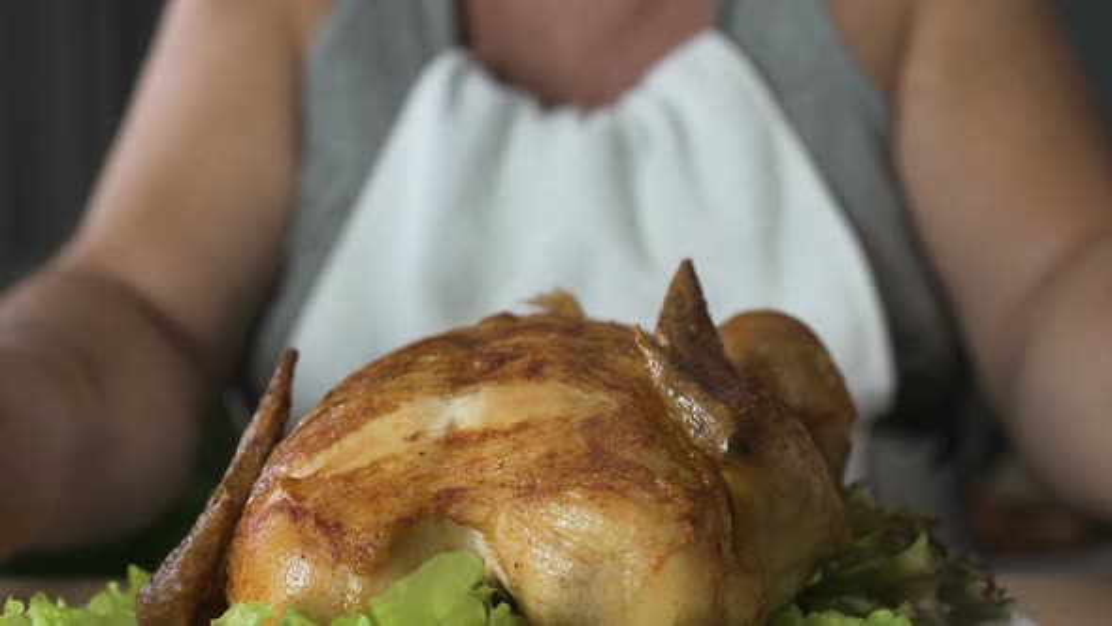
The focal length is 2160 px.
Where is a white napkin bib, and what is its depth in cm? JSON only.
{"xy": [590, 219], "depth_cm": 130.5}
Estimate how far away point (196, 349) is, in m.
1.320
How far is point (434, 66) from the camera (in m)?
1.342
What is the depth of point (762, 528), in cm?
79.9
